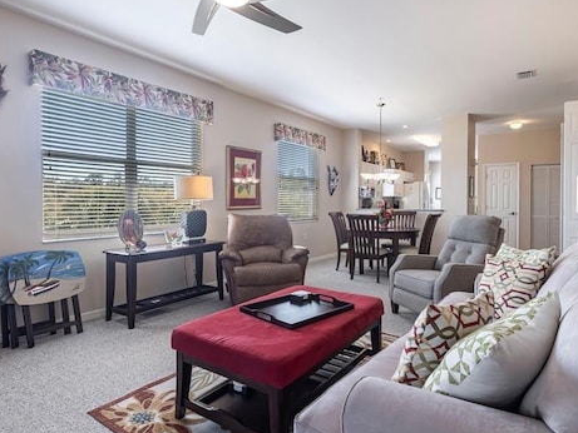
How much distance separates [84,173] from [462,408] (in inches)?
141

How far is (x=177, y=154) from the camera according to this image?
4.32 meters

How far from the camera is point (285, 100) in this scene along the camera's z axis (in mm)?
5546

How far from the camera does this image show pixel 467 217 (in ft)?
12.5

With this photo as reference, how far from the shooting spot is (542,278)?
1.91 meters

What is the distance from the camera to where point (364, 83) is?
15.4 feet

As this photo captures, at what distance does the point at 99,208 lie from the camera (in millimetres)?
3626

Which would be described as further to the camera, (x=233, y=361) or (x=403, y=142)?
(x=403, y=142)

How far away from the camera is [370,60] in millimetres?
3957

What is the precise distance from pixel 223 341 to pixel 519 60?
13.9ft

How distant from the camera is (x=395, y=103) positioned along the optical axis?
5611 mm

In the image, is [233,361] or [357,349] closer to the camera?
[233,361]

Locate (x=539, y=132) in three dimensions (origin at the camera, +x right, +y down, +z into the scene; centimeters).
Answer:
(502, -169, 729)

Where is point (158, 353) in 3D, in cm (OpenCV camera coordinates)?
(-95, 100, 272)

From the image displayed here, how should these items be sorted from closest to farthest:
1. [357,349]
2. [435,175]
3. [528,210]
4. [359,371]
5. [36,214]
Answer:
[359,371], [357,349], [36,214], [528,210], [435,175]

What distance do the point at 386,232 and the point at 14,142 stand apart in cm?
422

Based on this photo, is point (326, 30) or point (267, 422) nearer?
point (267, 422)

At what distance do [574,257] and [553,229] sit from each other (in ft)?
22.3

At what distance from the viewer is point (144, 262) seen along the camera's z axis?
3627 millimetres

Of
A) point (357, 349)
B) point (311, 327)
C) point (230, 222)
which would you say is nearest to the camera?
point (311, 327)

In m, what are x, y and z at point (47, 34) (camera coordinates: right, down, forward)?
(-2.07, -1.57, 3.17)

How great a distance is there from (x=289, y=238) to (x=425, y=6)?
264cm

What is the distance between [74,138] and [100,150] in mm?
257
